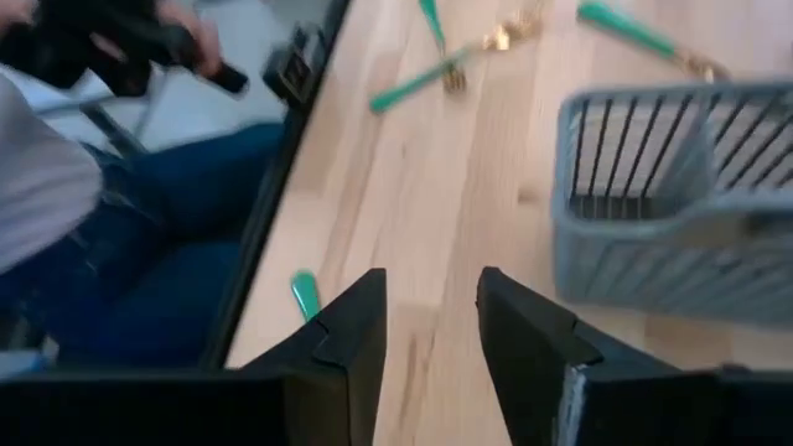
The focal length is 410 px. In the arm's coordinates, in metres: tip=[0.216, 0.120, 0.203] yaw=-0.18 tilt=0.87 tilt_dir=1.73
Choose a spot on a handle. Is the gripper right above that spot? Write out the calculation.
Handle: at (387, 98)
Where the gripper would land: (517, 366)
Gap right in the image ≈ -0.098 m
Gap up in the image ≈ 0.265 m
Image right, in the arm's axes = (cos(yaw), sin(yaw)) = (cos(-0.18), sin(-0.18)) = (0.984, -0.179)
Image up, in the arm's axes = (-sin(yaw), cos(yaw)) = (0.179, 0.984)
Move = gap right * image right + gap up * image up = -0.098 * (0.984, -0.179) + 0.265 * (0.179, 0.984) = (-0.049, 0.278) m
New position = tip + move = (0.216, 0.120) + (-0.049, 0.278) = (0.167, 0.398) m
Length of the move = sqrt((-0.049)^2 + 0.278^2) = 0.282 m
Lined up (within 0.02 m)? 0.282 >= 0.02, so no
